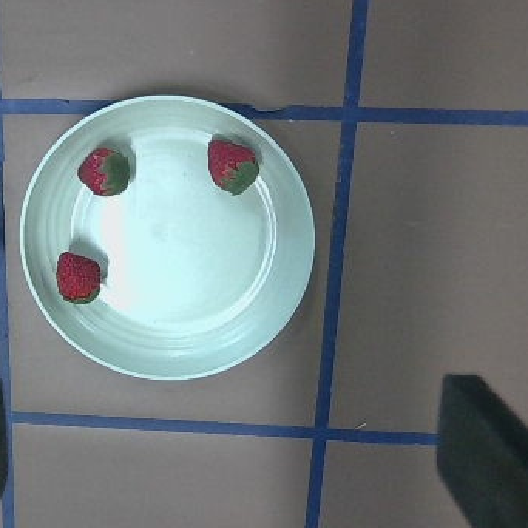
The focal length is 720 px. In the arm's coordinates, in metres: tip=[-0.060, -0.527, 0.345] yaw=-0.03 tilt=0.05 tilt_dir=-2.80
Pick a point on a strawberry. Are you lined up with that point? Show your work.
Strawberry: at (233, 165)
Going straight down, the gripper lands at: (219, 171)
Gap right in the picture ≈ 0.009 m
Gap up in the picture ≈ 0.004 m
Picture right, in the arm's axes = (cos(yaw), sin(yaw)) = (cos(-0.03), sin(-0.03)) = (1.000, -0.030)
Picture up, in the arm's axes = (-sin(yaw), cos(yaw)) = (0.030, 1.000)
Move = gap right × picture right + gap up × picture up = 0.009 × (1.000, -0.030) + 0.004 × (0.030, 1.000) = (0.009, 0.004) m
New position = tip + move = (-0.060, -0.527) + (0.009, 0.004) = (-0.051, -0.523) m
Distance to move = √(0.009² + 0.004²) = 0.010 m
Lined up (within 0.02 m)? 0.010 < 0.02, so yes
